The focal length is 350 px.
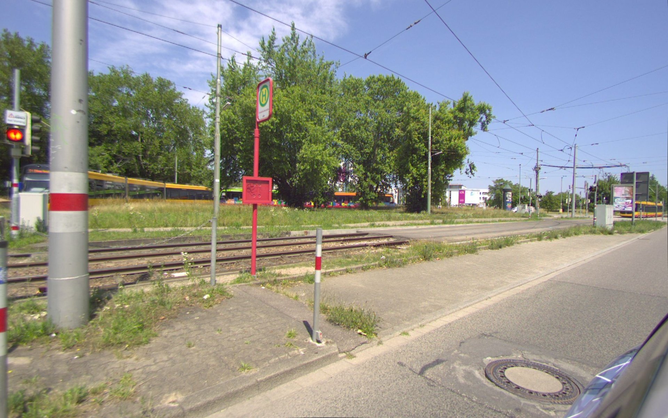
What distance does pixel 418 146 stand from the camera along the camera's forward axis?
3615cm

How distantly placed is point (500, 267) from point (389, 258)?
2756mm

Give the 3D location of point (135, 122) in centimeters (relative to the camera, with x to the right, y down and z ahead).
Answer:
(-3254, -1330, 5783)

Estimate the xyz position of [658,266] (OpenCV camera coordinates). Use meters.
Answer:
(8.64, 1.55, 9.08)

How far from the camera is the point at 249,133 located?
4078 cm

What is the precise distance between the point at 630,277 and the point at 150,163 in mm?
72102

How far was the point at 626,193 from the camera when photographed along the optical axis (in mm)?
25595

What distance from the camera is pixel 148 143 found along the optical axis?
5967cm

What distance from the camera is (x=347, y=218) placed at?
75.2 feet

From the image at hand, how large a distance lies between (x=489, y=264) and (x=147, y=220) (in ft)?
46.6

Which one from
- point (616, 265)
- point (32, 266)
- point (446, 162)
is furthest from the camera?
point (446, 162)

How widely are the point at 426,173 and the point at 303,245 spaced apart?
27341 mm

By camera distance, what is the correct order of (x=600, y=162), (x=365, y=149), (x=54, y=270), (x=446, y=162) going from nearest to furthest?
1. (x=54, y=270)
2. (x=446, y=162)
3. (x=365, y=149)
4. (x=600, y=162)

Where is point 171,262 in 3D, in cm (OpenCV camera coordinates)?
(-345, 120, 753)

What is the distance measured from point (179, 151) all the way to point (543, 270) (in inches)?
2426

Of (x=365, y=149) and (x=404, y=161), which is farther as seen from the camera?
(x=365, y=149)

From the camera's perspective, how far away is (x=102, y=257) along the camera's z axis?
7968 mm

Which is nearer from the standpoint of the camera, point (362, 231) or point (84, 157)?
point (362, 231)

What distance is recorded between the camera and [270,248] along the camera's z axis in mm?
10991

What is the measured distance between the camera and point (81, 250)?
8.95 meters

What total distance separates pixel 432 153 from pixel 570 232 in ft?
70.4

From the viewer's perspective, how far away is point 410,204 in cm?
4014

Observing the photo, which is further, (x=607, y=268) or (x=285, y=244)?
(x=285, y=244)
